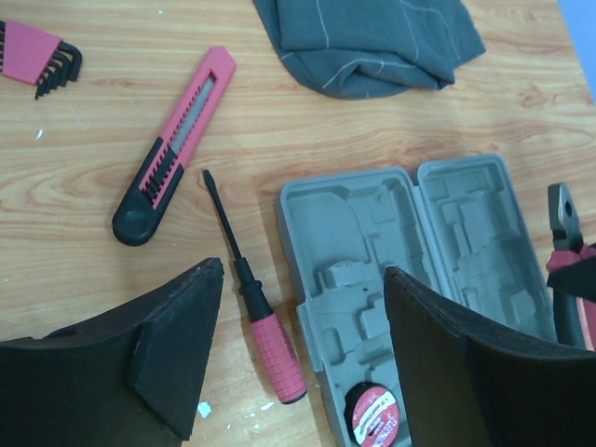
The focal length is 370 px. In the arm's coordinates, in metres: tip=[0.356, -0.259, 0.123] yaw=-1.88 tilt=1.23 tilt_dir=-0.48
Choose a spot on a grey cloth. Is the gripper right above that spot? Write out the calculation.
Grey cloth: at (346, 48)
Going straight down, the gripper lands at: (238, 297)
Error right in the picture ≈ 0.066 m
Error up in the picture ≈ 0.204 m
Picture right, in the arm's axes = (cos(yaw), sin(yaw)) = (cos(-1.88), sin(-1.88)) = (-0.304, -0.953)
Picture up, in the arm's axes = (-sin(yaw), cos(yaw)) = (0.953, -0.304)
Move = error right · picture right + error up · picture up = 0.066 · (-0.304, -0.953) + 0.204 · (0.953, -0.304) = (0.174, -0.125) m
Target = tip + move = (0.356, -0.259) + (0.174, -0.125) = (0.530, -0.384) m
Length of the move = √(0.174² + (-0.125)²) = 0.214 m
Lined up (within 0.02 m)? 0.214 ≥ 0.02, so no
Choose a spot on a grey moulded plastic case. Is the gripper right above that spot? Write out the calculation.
Grey moulded plastic case: at (452, 227)
Going straight down, the gripper lands at: (238, 297)
Error right in the picture ≈ 0.183 m
Error up in the picture ≈ 0.073 m
Picture right, in the arm's axes = (cos(yaw), sin(yaw)) = (cos(-1.88), sin(-1.88)) = (-0.304, -0.953)
Picture up, in the arm's axes = (-sin(yaw), cos(yaw)) = (0.953, -0.304)
Move = error right · picture right + error up · picture up = 0.183 · (-0.304, -0.953) + 0.073 · (0.953, -0.304) = (0.014, -0.197) m
Target = tip + move = (0.356, -0.259) + (0.014, -0.197) = (0.370, -0.456) m
Length of the move = √(0.014² + (-0.197)²) = 0.197 m
Lined up (within 0.02 m)? 0.197 ≥ 0.02, so no
